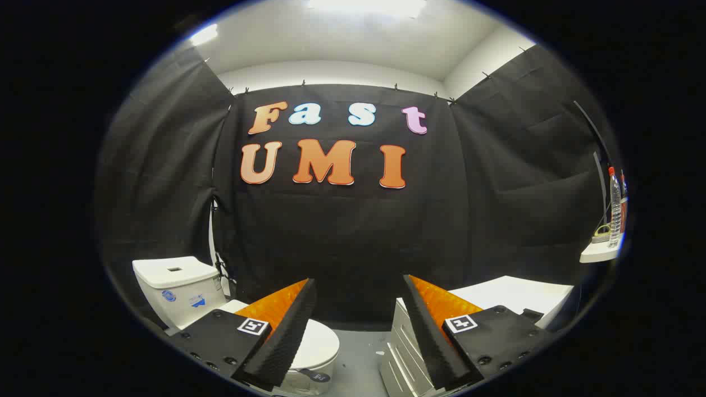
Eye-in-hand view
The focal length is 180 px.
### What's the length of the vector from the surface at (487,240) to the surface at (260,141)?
2.04 m

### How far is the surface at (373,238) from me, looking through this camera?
1.28 m

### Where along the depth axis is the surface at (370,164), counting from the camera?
1.32 m

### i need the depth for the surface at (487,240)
1.03 m

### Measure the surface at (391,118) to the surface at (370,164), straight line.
0.54 m

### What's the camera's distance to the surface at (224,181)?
1.33 m

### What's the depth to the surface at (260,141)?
1.34 m

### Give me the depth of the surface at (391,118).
1.38 m

